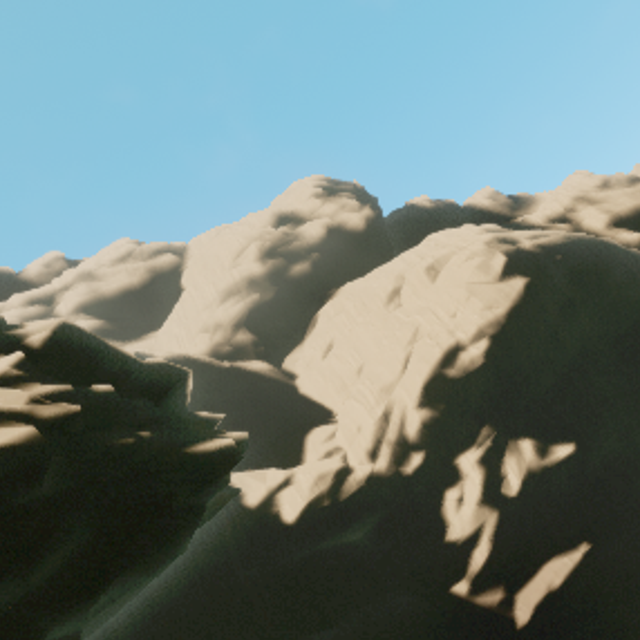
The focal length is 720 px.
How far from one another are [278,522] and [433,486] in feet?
37.3

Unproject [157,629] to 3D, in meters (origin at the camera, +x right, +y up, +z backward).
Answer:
(-9.41, -17.45, -47.66)

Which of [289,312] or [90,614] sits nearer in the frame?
[90,614]

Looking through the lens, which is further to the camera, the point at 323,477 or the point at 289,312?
the point at 289,312

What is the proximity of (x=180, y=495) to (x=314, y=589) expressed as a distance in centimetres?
4404

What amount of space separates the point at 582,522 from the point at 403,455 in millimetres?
12874

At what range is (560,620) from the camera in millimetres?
48980

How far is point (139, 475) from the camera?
10.5 metres

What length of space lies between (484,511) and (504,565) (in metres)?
3.42

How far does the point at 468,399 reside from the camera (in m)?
56.3

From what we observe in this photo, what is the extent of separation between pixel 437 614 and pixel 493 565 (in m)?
5.66

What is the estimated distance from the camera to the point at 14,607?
30.6 feet

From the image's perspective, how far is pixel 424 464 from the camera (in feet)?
183

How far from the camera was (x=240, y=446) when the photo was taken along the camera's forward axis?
12.4m

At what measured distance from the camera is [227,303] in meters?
75.6

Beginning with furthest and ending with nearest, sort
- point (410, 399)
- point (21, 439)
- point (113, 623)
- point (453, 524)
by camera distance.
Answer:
1. point (410, 399)
2. point (453, 524)
3. point (113, 623)
4. point (21, 439)

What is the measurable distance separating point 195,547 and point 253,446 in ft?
36.8

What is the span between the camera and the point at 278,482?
57183 millimetres

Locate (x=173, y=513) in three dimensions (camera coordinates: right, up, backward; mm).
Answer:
(-1995, -2521, -10802)

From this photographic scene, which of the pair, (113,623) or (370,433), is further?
(370,433)

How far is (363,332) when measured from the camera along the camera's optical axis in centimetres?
6578

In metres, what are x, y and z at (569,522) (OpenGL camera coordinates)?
(17.06, -13.07, -52.18)

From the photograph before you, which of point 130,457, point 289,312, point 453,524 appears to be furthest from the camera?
point 289,312
